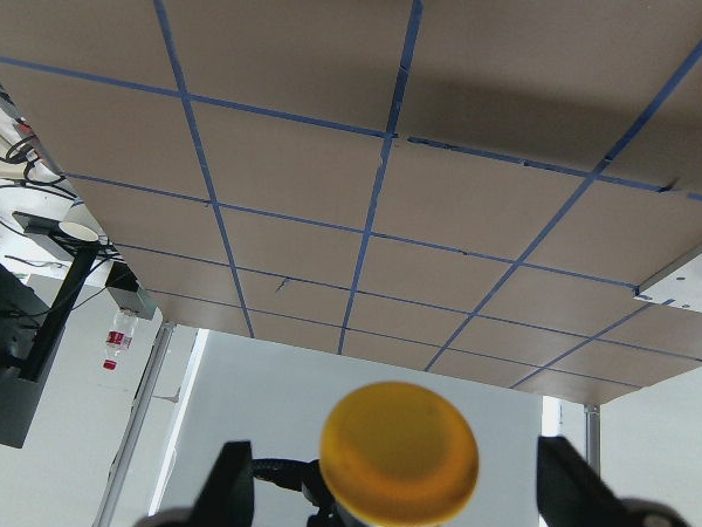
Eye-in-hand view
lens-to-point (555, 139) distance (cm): 59
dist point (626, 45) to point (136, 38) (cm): 47
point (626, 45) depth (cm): 46
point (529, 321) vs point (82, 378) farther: point (82, 378)
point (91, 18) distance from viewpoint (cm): 54
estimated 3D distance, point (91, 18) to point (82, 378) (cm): 208
